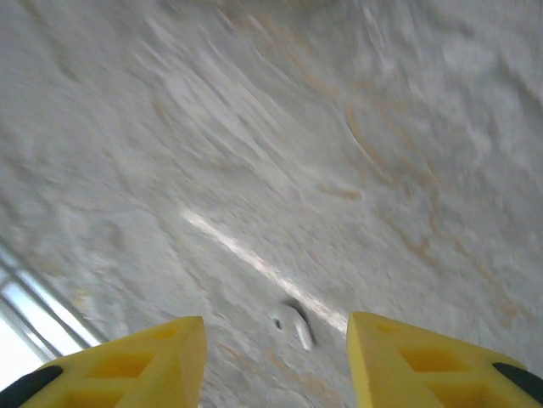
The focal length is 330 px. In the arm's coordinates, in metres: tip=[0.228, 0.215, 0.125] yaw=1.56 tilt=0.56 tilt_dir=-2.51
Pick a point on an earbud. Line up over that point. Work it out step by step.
Earbud: pixel (299, 328)
Going straight down, the gripper lands at: (340, 261)
Error right in the image ≈ -0.026 m
Error up in the image ≈ -0.043 m
Image right, in the arm's axes = (cos(yaw), sin(yaw)) = (cos(1.56), sin(1.56)) = (0.011, 1.000)
Image up, in the arm's axes = (-sin(yaw), cos(yaw)) = (-1.000, 0.011)
Move = error right × image right + error up × image up = -0.026 × (0.011, 1.000) + (-0.043) × (-1.000, 0.011) = (0.043, -0.026) m
Goal = tip + move = (0.228, 0.215) + (0.043, -0.026) = (0.271, 0.189) m
Distance to move = √(0.043² + (-0.026)²) = 0.050 m
Lined up already (within 0.02 m)? 0.050 ≥ 0.02, so no
